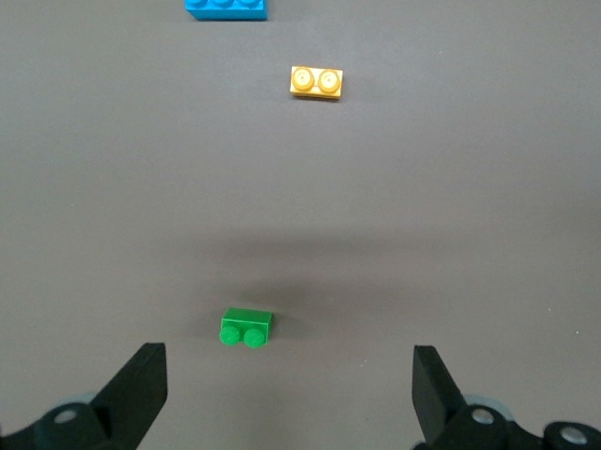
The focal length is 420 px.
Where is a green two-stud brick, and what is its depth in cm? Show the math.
Pixel: (247, 328)
Edge pixels: (221, 325), (270, 331)
Size in the image = √((270 - 221)² + (331 - 325)²) = 49 px
Actual size ≈ 6.5 cm
Depth = focal length × actual size / size in the image = 420 × 6.5 / 49 = 55.7 cm
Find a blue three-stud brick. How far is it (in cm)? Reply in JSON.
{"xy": [224, 0], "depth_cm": 48.0}
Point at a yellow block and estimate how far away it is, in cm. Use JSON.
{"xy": [318, 81], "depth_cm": 49.7}
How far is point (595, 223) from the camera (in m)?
0.56
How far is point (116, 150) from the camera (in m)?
0.55
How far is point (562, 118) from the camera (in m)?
0.55
